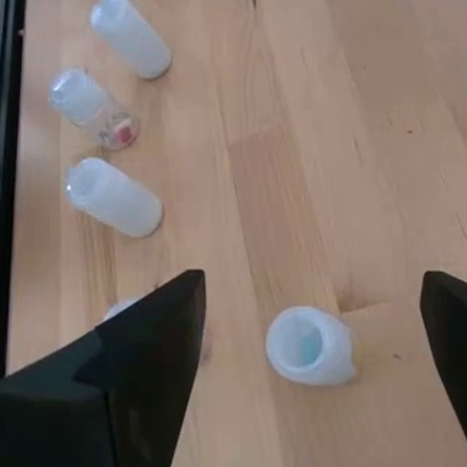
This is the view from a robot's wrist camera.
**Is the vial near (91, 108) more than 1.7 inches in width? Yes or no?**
no

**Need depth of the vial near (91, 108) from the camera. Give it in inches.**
approximately 12.4 inches

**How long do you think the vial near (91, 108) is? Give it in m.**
approximately 0.067 meters

